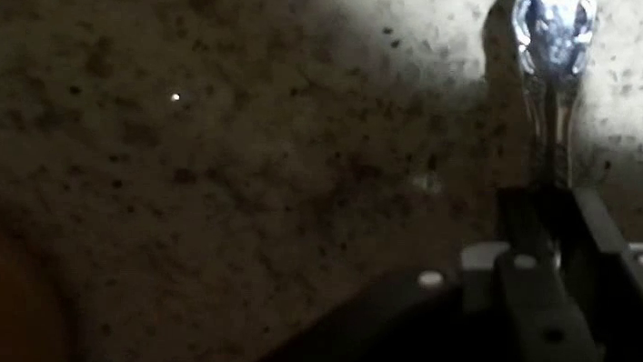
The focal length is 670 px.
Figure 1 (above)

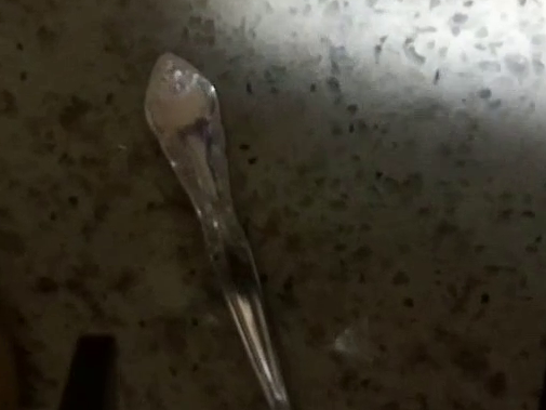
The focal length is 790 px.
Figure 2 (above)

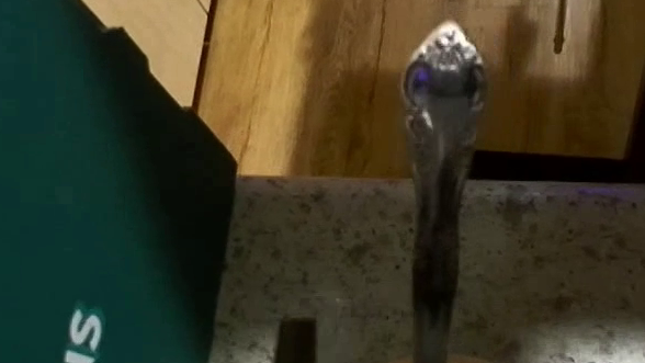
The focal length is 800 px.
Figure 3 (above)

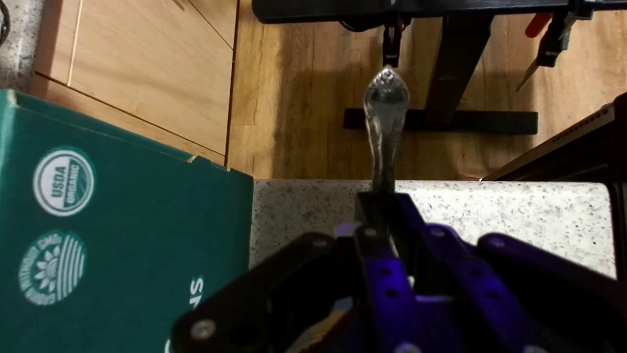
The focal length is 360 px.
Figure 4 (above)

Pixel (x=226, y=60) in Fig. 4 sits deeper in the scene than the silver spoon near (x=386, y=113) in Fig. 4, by 111.1 centimetres.
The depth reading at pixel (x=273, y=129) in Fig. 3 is 137.5 centimetres.
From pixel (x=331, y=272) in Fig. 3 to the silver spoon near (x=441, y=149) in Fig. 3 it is 22.3 centimetres.
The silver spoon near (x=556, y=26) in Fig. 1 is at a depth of 16.0 centimetres.
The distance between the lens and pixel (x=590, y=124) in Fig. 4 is 40.5 centimetres.
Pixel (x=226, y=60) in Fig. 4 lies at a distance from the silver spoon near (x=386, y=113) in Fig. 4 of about 122.8 centimetres.
